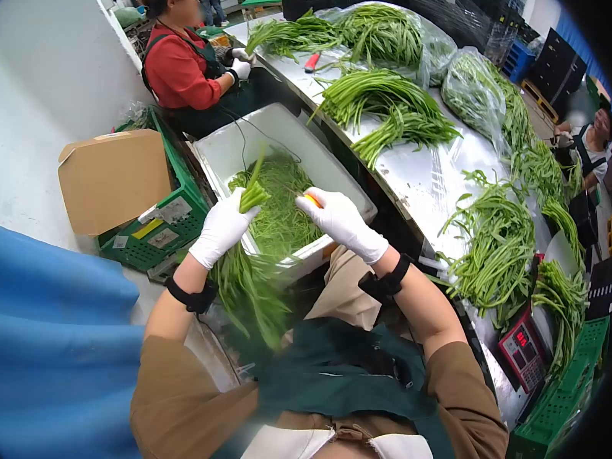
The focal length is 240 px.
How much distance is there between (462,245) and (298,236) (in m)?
0.681

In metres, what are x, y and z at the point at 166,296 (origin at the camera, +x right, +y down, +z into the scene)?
(-0.235, 0.117, 0.338)

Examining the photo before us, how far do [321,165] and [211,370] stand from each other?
1017 mm

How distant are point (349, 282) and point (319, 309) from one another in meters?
0.099

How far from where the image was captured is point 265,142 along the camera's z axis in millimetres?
1102

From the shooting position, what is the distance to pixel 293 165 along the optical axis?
1.160m

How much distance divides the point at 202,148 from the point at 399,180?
0.758 metres

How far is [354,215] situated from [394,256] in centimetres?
9.6

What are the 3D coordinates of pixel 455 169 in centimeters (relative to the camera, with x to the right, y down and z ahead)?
(45.3, -17.5, 58.3)

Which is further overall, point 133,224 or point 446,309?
point 133,224

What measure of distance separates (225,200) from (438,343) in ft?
1.429

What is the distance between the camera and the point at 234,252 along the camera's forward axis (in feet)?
1.484

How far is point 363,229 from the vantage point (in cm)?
37.2

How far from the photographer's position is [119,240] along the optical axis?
58.3 cm

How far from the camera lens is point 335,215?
14.92 inches

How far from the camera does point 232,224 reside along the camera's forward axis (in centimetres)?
37.7

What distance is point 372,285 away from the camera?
0.401 m

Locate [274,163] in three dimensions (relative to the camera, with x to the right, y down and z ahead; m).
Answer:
(-0.163, -0.346, 1.185)

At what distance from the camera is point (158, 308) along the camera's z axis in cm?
32.6
